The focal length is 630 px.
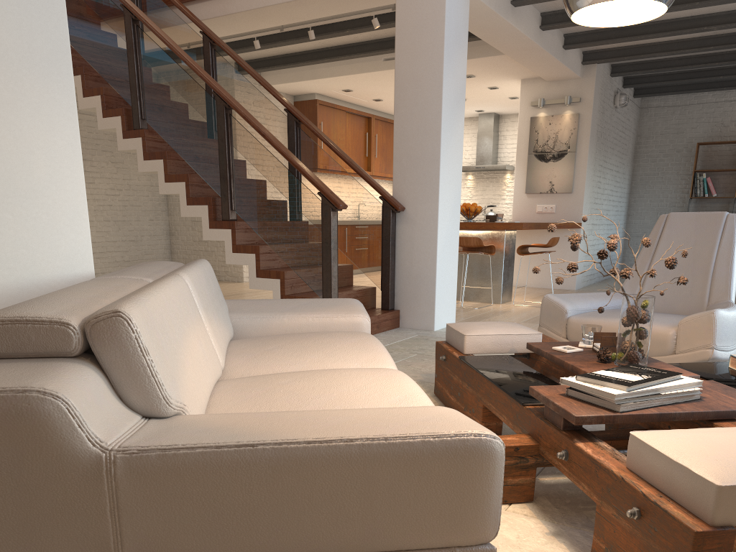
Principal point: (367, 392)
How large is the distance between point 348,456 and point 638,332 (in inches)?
63.7

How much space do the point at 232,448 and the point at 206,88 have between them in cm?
592

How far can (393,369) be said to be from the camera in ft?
7.49

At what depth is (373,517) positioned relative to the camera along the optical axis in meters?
1.27

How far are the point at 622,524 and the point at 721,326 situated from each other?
1877mm

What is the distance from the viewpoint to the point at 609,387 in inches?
76.2

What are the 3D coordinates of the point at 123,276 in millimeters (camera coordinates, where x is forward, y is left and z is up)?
(2204, 858, 410)

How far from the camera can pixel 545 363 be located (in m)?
3.10

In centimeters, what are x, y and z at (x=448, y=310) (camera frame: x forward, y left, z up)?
(567, -73, 75)

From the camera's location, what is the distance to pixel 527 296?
8064 millimetres

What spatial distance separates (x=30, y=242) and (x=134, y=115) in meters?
3.68

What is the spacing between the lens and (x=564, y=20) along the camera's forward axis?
651cm

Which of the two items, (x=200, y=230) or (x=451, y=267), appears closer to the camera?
(x=451, y=267)

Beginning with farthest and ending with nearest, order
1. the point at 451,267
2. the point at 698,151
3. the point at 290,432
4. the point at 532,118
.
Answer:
1. the point at 698,151
2. the point at 532,118
3. the point at 451,267
4. the point at 290,432

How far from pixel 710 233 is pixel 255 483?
349 centimetres

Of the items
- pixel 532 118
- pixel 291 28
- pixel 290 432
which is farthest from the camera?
pixel 532 118

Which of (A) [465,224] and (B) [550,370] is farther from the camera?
(A) [465,224]

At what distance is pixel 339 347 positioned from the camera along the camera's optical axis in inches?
101

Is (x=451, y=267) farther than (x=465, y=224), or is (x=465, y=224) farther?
(x=465, y=224)

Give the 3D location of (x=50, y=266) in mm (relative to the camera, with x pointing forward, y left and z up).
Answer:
(2440, 1236, 493)

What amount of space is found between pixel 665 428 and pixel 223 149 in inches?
164

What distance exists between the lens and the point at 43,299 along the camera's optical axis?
157 centimetres

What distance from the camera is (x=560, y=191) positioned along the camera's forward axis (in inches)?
340
